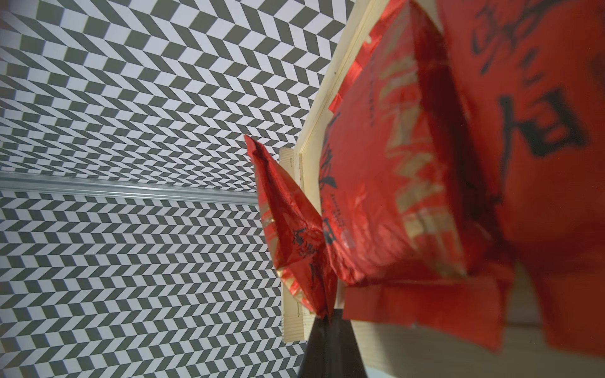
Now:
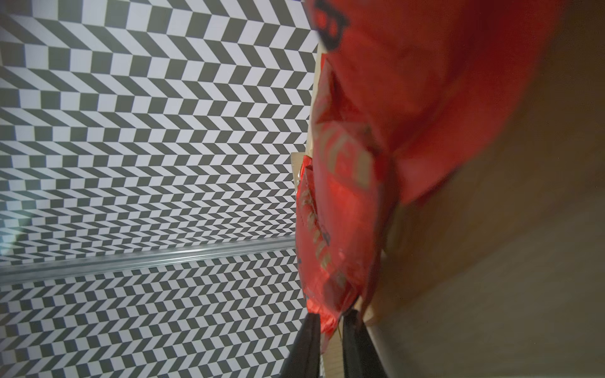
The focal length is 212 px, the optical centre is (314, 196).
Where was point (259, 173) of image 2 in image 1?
[239, 135]
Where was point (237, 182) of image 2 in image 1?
[215, 138]
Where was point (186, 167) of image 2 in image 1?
[162, 112]
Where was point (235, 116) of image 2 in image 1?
[225, 77]
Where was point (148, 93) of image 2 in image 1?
[128, 28]
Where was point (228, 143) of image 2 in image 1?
[212, 100]
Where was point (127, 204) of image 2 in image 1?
[87, 132]
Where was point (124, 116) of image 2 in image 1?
[95, 44]
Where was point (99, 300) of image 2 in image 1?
[48, 222]
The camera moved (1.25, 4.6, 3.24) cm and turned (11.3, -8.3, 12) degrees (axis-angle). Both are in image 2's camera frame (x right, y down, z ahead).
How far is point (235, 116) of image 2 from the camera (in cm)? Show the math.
Match in image 1: (225, 77)
Lens distortion: small, but non-square pixels can throw off triangulation
Estimated depth ≈ 35.2 cm
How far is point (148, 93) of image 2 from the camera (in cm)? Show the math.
Match in image 1: (128, 28)
Lens distortion: small, but non-square pixels can throw off triangulation
Estimated depth ≈ 30.0 cm
